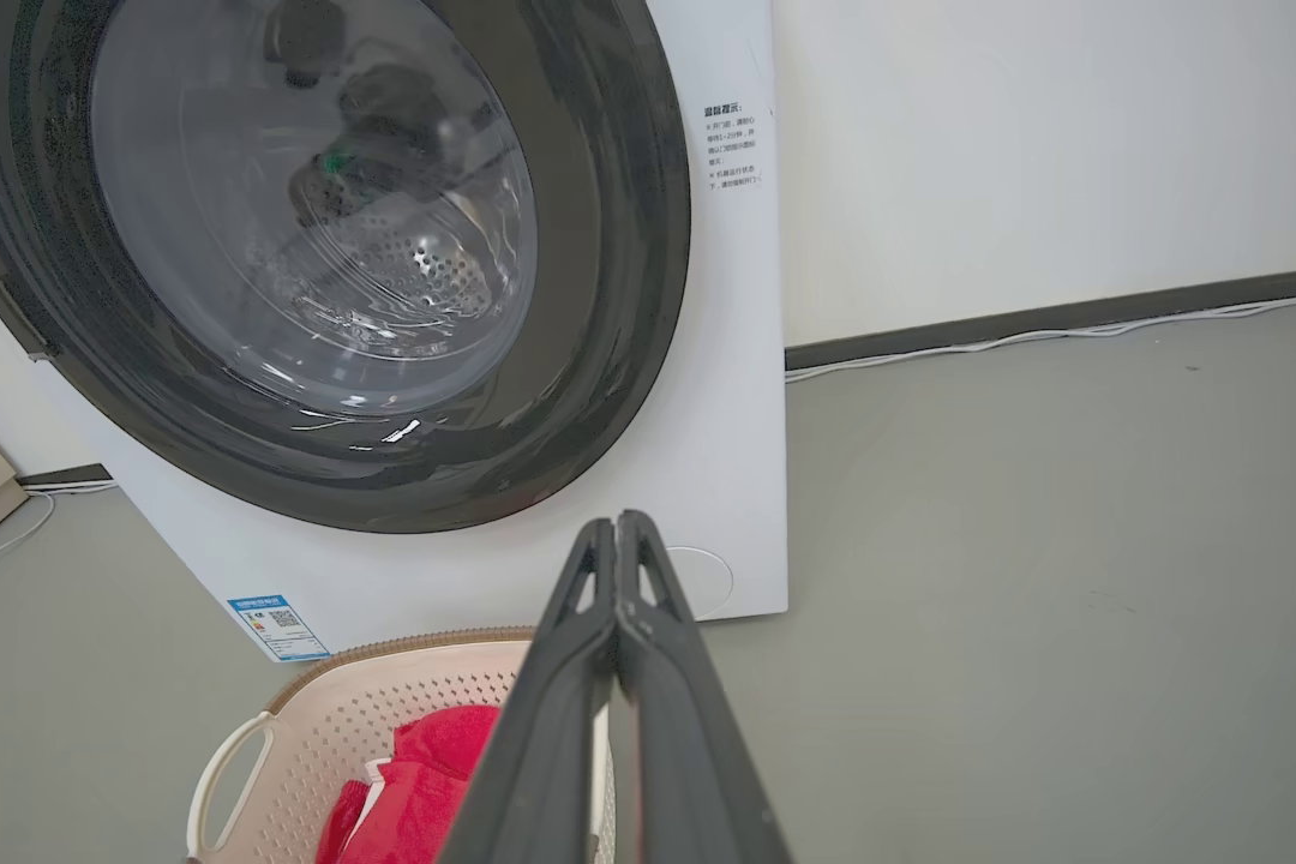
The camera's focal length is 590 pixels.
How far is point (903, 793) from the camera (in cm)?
50.0
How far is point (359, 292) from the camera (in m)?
0.490
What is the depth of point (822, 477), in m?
0.879
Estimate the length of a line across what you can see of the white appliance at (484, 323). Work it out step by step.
Actual size ≈ 58.3 cm
Opposite edges: (16, 331), (779, 318)
Size in pixels = √((779 - 16)² + (331 - 318)²) = 763 px
